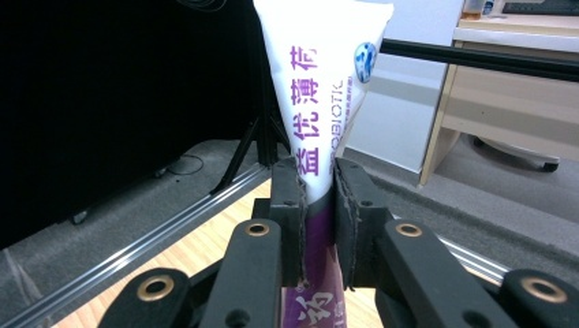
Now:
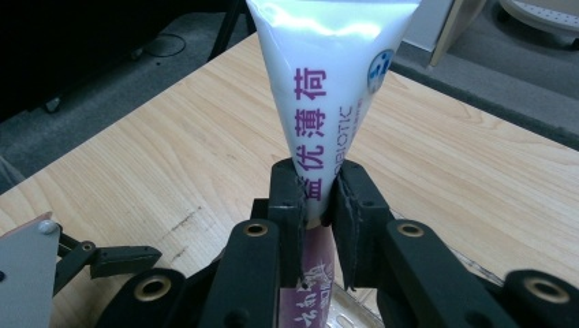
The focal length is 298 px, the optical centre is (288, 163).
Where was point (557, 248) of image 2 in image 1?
out of view
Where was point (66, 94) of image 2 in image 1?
[93, 208]
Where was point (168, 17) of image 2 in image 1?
[191, 142]
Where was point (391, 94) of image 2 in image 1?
hidden
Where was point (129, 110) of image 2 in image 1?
[146, 222]
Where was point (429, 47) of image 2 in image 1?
[416, 169]
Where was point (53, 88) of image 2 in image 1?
[84, 202]
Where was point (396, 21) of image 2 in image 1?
moved
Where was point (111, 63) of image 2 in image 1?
[137, 180]
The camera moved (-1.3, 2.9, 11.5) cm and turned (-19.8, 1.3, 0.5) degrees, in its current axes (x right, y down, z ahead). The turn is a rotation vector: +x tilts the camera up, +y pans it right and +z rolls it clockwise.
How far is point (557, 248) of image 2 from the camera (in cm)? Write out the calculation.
In image 1: out of view, so can't triangulate
Depth ≈ 22.8 cm
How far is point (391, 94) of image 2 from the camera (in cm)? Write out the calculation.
In image 1: hidden, so can't triangulate
Depth ≈ 33.5 cm
